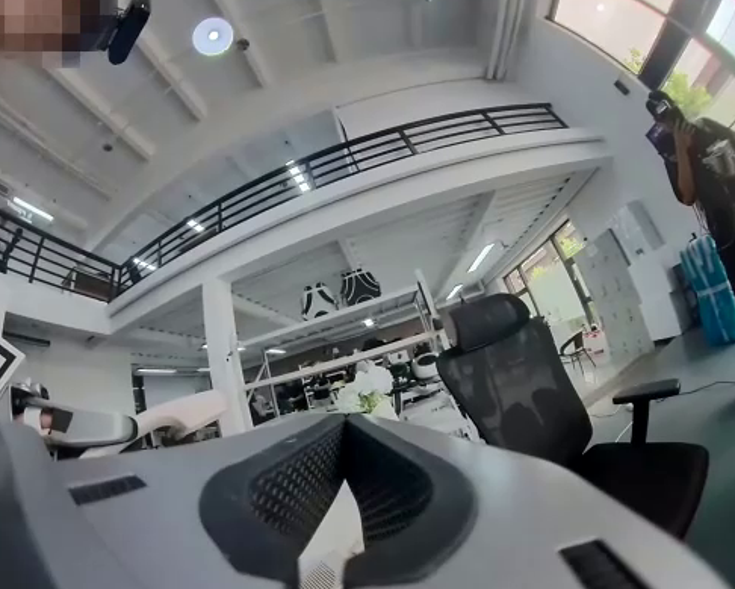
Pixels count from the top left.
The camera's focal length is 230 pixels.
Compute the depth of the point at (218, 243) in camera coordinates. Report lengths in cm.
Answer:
About 218.5cm from the camera.
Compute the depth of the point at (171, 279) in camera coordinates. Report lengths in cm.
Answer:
About 227.7cm from the camera.
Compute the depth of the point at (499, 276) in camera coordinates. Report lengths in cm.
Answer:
About 545.8cm from the camera.
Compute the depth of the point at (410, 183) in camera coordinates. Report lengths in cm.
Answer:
About 212.6cm from the camera.
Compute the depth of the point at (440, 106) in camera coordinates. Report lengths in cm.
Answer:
About 291.0cm from the camera.
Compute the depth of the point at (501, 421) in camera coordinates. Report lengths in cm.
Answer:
About 62.2cm from the camera.
